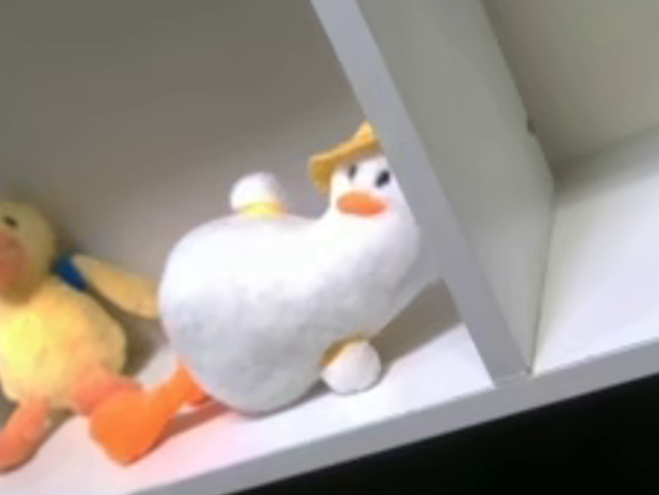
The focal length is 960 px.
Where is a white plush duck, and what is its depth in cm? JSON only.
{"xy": [282, 288], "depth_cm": 34.1}
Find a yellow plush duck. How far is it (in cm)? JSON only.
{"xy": [36, 329], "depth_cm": 45.6}
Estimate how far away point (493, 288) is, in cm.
30.1
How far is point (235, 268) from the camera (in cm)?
34.7
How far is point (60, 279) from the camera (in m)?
0.474
